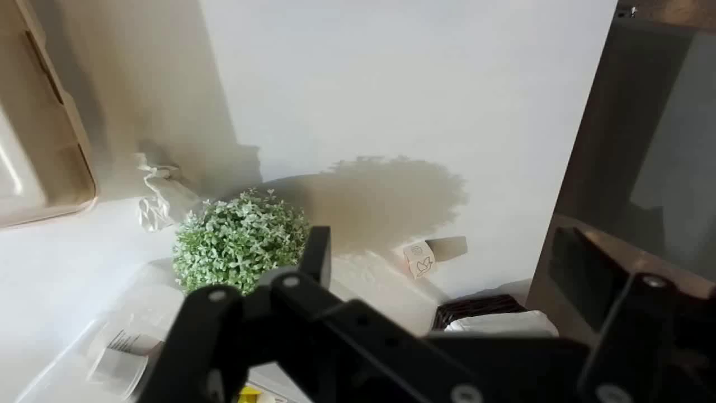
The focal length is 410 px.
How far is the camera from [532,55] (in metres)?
0.43

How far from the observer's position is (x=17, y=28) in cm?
28.6

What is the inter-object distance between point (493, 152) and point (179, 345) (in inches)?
17.40

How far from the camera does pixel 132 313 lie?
45.1cm

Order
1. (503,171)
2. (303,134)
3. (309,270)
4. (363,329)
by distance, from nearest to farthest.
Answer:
(363,329) → (309,270) → (303,134) → (503,171)

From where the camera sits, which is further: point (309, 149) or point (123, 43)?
point (309, 149)

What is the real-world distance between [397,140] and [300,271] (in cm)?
33.8

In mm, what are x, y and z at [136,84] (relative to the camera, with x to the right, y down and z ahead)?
(-197, -104, 360)

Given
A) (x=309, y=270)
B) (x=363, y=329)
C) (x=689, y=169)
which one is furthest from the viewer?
(x=689, y=169)

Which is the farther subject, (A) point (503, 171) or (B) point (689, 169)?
(B) point (689, 169)

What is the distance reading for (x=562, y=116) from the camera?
1.560 feet

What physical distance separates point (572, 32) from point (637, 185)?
860 millimetres

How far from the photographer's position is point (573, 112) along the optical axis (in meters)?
0.48

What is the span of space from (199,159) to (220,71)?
0.288ft

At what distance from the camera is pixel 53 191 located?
1.047 ft

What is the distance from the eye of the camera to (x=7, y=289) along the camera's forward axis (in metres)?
0.42

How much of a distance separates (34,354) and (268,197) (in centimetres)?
33.6

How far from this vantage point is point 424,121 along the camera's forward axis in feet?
1.44

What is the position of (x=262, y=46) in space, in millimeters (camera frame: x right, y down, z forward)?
(-88, -141, 369)

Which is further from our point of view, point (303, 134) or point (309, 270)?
point (303, 134)

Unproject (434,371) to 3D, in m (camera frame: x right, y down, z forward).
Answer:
(0.014, 0.031, 0.076)

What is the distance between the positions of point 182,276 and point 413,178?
0.850 feet

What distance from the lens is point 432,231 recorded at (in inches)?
20.14
